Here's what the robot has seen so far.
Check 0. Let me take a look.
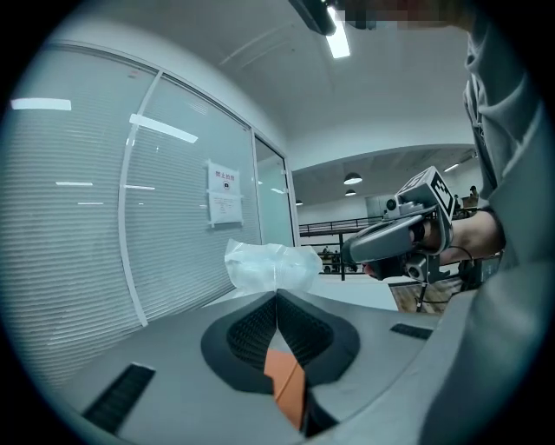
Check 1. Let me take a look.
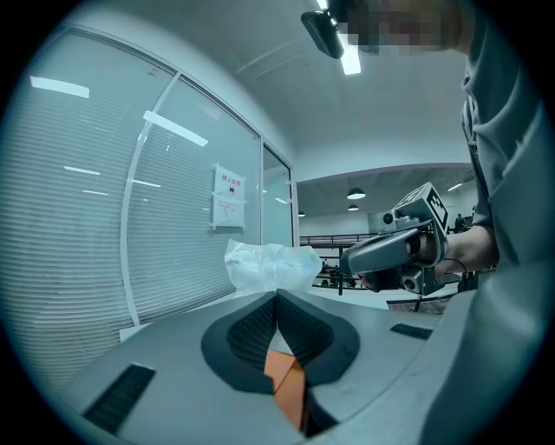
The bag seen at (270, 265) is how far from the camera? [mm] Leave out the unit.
123
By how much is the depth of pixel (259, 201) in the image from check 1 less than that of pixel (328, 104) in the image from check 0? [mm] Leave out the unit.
520
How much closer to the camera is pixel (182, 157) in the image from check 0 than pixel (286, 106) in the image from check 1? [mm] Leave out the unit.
1386
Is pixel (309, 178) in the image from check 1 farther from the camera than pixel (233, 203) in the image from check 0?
Yep.
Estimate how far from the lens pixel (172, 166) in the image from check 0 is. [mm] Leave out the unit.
643
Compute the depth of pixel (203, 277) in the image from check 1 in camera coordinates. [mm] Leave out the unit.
775
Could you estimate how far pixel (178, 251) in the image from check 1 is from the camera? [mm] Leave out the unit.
650
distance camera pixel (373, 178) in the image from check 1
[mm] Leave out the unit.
4091
